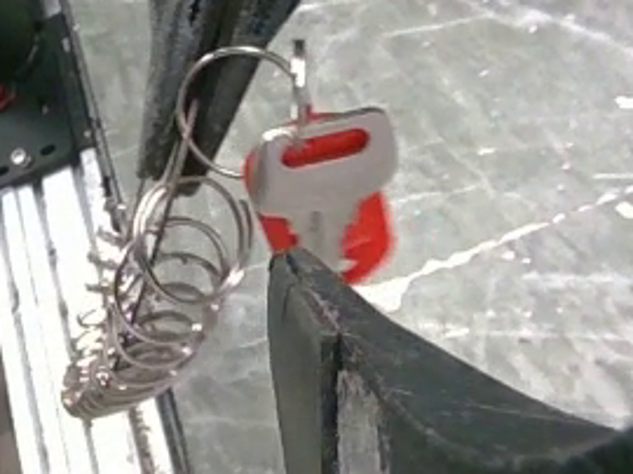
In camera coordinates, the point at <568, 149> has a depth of 50.4 cm.
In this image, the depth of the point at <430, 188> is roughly 51.5 cm.
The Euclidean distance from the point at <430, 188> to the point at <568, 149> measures 7.3 cm.
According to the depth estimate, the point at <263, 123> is 55.5 cm from the camera.
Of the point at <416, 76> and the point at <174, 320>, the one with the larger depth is the point at <416, 76>.
